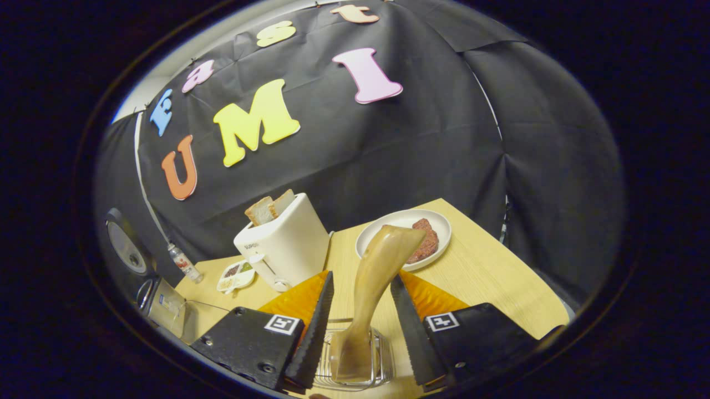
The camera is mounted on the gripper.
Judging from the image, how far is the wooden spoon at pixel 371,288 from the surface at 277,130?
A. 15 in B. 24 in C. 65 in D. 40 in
B

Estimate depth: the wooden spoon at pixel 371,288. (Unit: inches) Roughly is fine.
4 in.

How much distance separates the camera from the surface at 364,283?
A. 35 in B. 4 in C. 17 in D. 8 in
B

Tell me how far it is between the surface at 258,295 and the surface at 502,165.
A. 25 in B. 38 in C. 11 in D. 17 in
B

